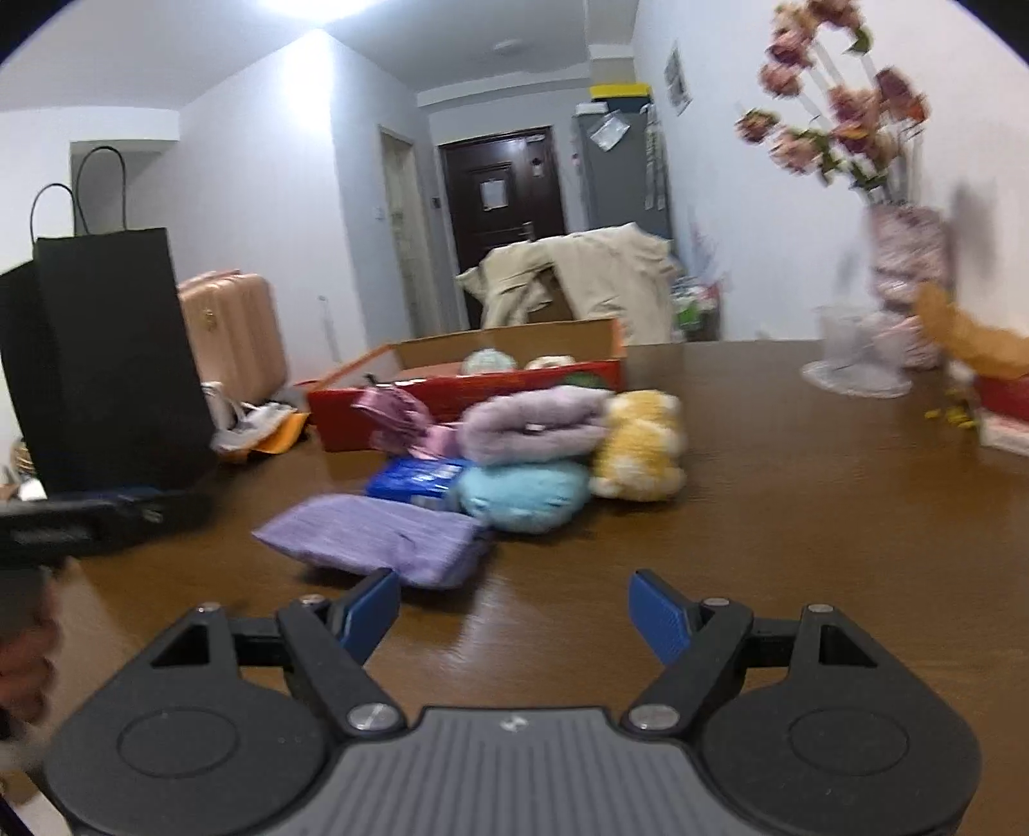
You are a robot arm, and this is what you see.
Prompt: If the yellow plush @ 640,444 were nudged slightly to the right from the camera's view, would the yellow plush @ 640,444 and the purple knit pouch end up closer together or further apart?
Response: Further apart.

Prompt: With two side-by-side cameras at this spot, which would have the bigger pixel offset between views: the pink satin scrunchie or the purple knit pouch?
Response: The purple knit pouch.

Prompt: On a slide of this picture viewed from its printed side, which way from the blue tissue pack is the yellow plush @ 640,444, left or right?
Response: Right.

